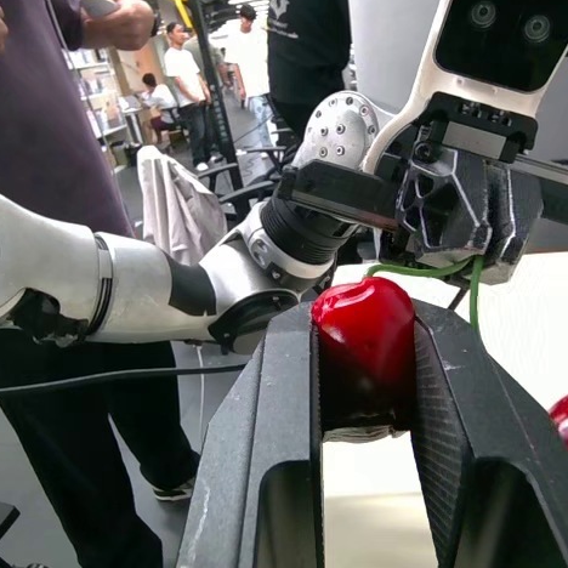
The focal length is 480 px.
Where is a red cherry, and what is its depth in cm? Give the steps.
Location: (362, 338)
Edges: (360, 281), (374, 426)
Size in the image = √((374 − 360)² + (426 − 281)²) = 146 px
True size ≈ 2.6 cm
Depth = focal length × true size / size in the image = 480 × 2.6 / 146 = 8.5 cm
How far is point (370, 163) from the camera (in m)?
0.18
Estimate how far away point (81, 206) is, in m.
0.77
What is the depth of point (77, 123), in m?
0.75
